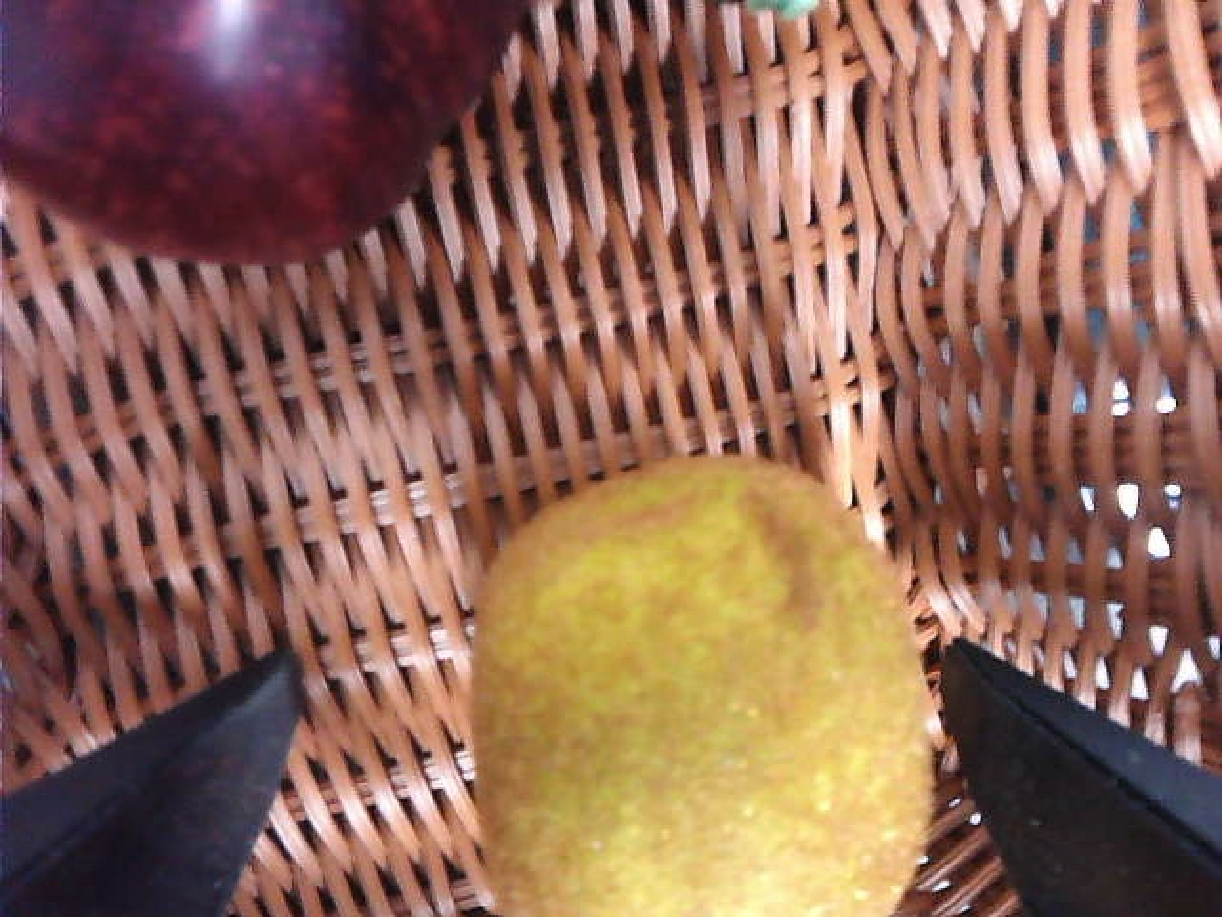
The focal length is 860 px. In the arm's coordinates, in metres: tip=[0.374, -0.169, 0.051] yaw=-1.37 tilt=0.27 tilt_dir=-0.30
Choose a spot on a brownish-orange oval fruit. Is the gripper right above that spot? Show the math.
Brownish-orange oval fruit: pixel (701, 694)
Going straight down, the gripper lands at: (632, 667)
Offset right in the image ≈ 0.004 m
Offset up in the image ≈ 0.008 m, ignoring height (the point only appears below the landing spot because of the viewpoint)
Image right, in the arm's axes = (cos(yaw), sin(yaw)) = (cos(-1.37), sin(-1.37)) = (0.199, -0.980)
Image up, in the arm's axes = (-sin(yaw), cos(yaw)) = (0.980, 0.199)
Move = offset right · image right + offset up · image up = 0.004 · (0.199, -0.980) + 0.008 · (0.980, 0.199) = (0.009, -0.002) m
Goal = tip + move = (0.374, -0.169) + (0.009, -0.002) = (0.383, -0.171) m
Length of the move = √(0.009² + (-0.002)²) = 0.009 m
Lined up (within 0.02 m)? 0.009 < 0.02, so yes
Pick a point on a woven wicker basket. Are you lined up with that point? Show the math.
Woven wicker basket: pixel (764, 308)
Going straight down, the gripper lands at: (632, 667)
Offset right in the image ≈ 0.024 m
Offset up in the image ≈ 0.051 m
Image right, in the arm's axes = (cos(yaw), sin(yaw)) = (cos(-1.37), sin(-1.37)) = (0.199, -0.980)
Image up, in the arm's axes = (-sin(yaw), cos(yaw)) = (0.980, 0.199)
Move = offset right · image right + offset up · image up = 0.024 · (0.199, -0.980) + 0.051 · (0.980, 0.199) = (0.055, -0.013) m
Goal = tip + move = (0.374, -0.169) + (0.055, -0.013) = (0.429, -0.182) m
Length of the move = √(0.055² + (-0.013)²) = 0.057 m
Lined up (within 0.02 m)? 0.057 ≥ 0.02, so no
